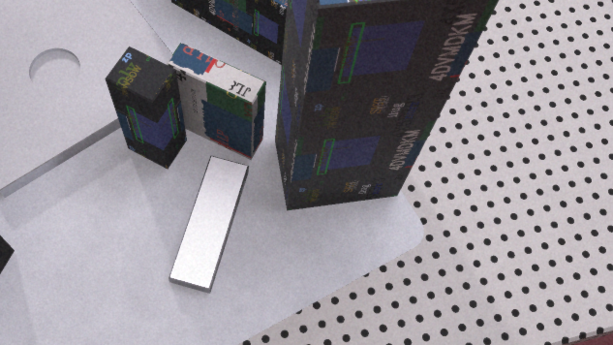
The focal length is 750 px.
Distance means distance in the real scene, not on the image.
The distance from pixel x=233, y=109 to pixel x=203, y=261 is 8.3 centimeters.
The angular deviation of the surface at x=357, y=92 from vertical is 0°.
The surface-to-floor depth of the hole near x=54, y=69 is 0.3 centimeters.
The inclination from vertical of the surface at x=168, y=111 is 0°.
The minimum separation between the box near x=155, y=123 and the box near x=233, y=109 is 0.6 centimeters.
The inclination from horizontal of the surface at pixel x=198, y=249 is 0°.
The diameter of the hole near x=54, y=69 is 3.0 centimeters.
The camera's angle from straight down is 24°.
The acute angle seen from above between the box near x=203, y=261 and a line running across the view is 76°.
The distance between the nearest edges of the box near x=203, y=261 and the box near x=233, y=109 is 0.7 centimeters.
